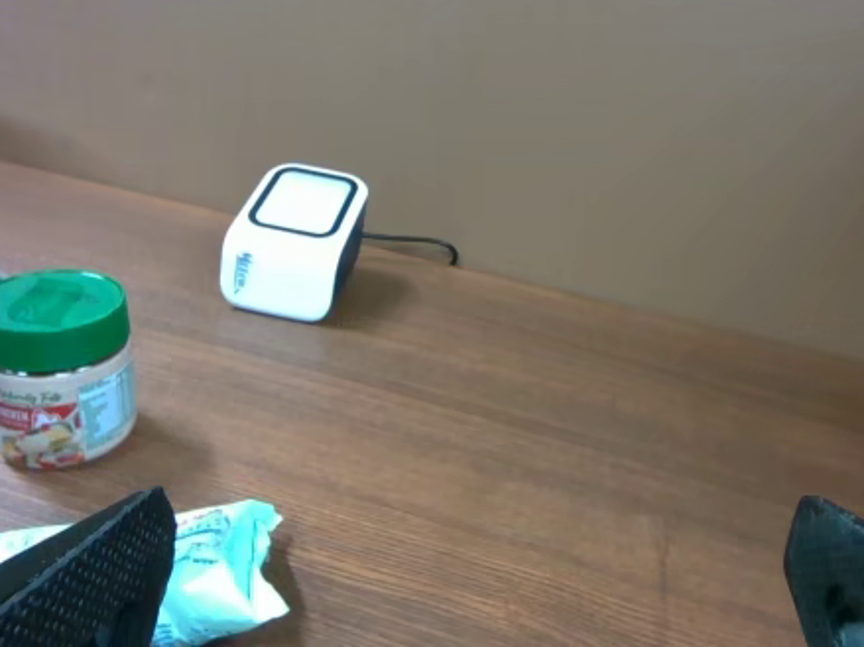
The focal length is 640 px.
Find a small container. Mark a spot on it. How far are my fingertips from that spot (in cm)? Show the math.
Where the fingertips would meet: pixel (478, 525), depth ≈ 9.5 cm
Small container: pixel (50, 329), depth ≈ 29.2 cm
Forward = object depth - fingertip depth = 29.2 - 9.5 = 19.7 cm
Right of the fingertips ≈ -19.8 cm
Down from the fingertips ≈ -1.7 cm
Distance = sqrt(forward^2 + right^2 + down^2) = sqrt(19.7^2 + (-19.8)^2 + (-1.7)^2) = 28.0 cm
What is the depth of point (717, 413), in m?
0.479
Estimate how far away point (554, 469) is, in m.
0.391
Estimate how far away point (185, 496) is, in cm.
32.4
